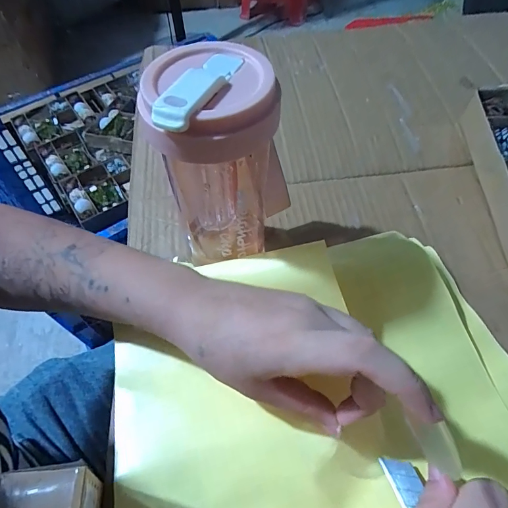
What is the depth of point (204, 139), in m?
0.240
